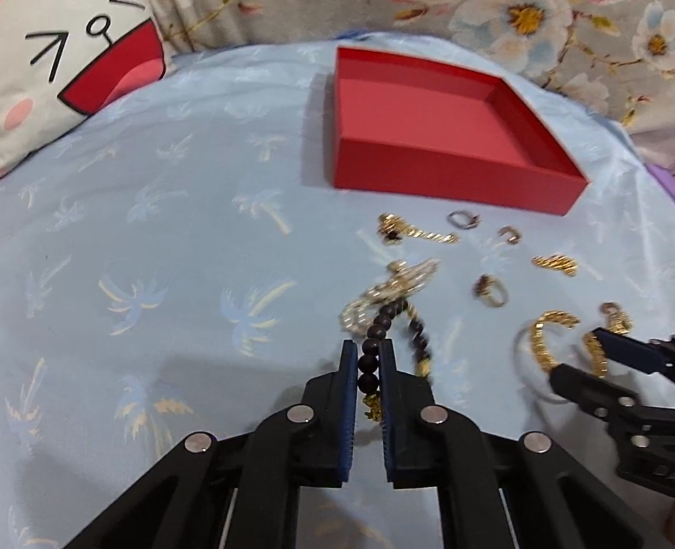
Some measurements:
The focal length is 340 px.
does point 141,273 sit further than 10 inches away from the lens

no

From the camera, how far is point 489,79 in inches? Round it.

It's 15 inches away.

Is point 523,332 nearer the camera than point 132,185, or is it the reverse?

It's point 523,332.

From the viewpoint of this shot, is point 267,333 under 10 inches away?

yes

How far is point 168,137 from me, looking through this camera in inches? Round it.

Looks like 11 inches.

Report the point-to-point distance between point 132,185 and point 158,377. Report lengths in inches. Round it.

Approximately 7 inches.

Check: point 158,377 nearer than 10 inches to camera?

yes

What is the distance between point 267,333 and point 489,79, measured point to point in inches? Round it.

Looks like 18 inches.

